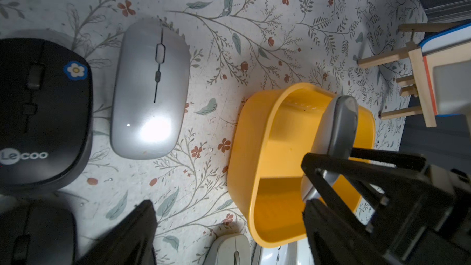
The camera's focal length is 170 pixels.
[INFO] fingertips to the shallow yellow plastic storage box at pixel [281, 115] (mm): 176
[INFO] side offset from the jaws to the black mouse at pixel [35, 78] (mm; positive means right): -117
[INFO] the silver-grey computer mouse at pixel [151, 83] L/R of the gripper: left
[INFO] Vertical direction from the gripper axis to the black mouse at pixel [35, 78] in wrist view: up
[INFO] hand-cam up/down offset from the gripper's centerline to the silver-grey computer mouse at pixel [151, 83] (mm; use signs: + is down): -41
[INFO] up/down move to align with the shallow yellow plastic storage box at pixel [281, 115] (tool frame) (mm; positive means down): 31
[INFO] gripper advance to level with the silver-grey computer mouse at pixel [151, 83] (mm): 73
